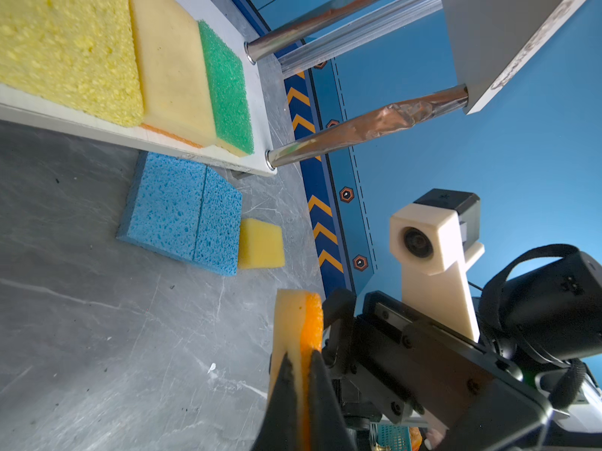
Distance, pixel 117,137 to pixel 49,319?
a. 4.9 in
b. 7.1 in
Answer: a. 4.9 in
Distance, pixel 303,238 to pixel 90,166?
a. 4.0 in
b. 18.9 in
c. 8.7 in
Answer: b. 18.9 in
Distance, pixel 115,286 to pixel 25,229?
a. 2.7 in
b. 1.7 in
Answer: a. 2.7 in
